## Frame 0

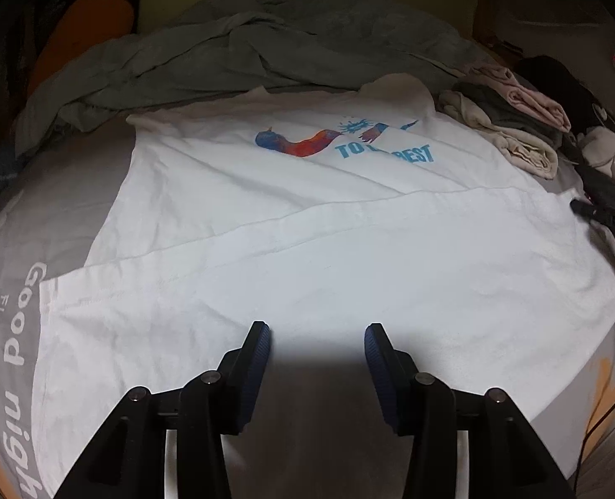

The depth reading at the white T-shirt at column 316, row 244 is 147 millimetres.
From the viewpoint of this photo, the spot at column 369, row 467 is 73 millimetres away.
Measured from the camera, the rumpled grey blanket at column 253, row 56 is 380 millimetres away.
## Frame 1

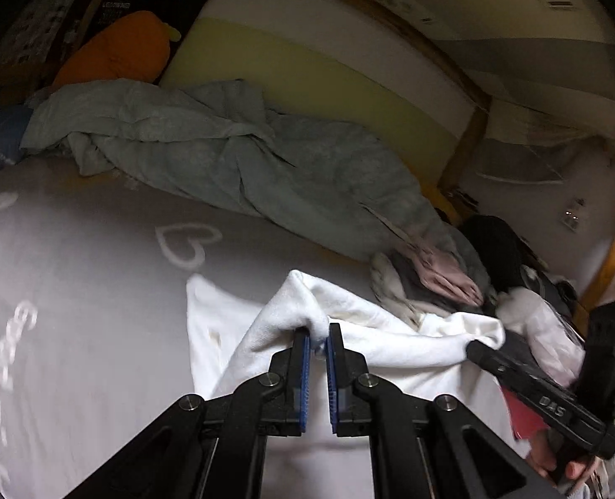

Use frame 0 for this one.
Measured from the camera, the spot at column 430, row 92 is 383 millimetres away.
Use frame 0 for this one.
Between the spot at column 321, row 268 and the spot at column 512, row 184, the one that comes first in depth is the spot at column 321, row 268.
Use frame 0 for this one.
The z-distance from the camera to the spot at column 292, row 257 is 141 millimetres.
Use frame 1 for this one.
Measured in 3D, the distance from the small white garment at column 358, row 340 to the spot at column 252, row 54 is 1060 millimetres.
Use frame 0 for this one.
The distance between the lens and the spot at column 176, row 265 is 134 millimetres.
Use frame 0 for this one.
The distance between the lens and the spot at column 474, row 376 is 96 millimetres.
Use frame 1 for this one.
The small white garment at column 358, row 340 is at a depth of 128 millimetres.
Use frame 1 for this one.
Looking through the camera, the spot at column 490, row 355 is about 145 millimetres away.
